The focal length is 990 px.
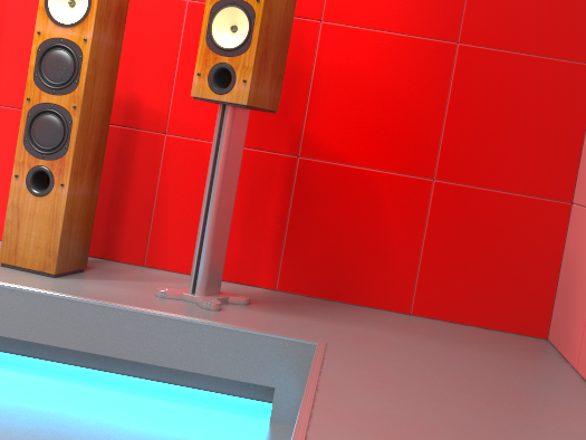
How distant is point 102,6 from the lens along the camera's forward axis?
123 inches

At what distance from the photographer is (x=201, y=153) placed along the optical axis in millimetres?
3644

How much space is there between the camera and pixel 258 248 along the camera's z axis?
3652 millimetres

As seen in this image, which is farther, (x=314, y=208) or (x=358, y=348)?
(x=314, y=208)

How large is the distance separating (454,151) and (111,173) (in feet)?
4.16

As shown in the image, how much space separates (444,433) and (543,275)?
156cm

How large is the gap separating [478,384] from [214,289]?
3.13 feet

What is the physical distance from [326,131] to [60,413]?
1472 millimetres

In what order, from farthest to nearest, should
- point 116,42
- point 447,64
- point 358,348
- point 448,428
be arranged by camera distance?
point 447,64
point 116,42
point 358,348
point 448,428

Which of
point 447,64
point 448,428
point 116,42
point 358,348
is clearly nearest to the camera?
point 448,428

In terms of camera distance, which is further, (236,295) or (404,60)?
(404,60)

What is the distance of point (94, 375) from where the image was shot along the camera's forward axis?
10.0ft

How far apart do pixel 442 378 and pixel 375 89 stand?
1267mm

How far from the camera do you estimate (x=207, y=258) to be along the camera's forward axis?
3.16m

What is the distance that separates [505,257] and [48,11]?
1798 millimetres

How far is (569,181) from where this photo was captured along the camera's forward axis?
11.6ft

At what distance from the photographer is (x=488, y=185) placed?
11.7 feet

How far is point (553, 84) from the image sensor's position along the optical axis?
3527 mm

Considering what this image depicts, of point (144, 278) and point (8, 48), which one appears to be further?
point (8, 48)

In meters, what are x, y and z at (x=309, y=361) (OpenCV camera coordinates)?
(0.05, 0.41, 2.87)

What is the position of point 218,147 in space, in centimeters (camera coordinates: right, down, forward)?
(-24, -23, 314)

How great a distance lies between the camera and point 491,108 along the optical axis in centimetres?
355

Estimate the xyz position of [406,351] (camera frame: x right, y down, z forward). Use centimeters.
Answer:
(34, 39, 297)
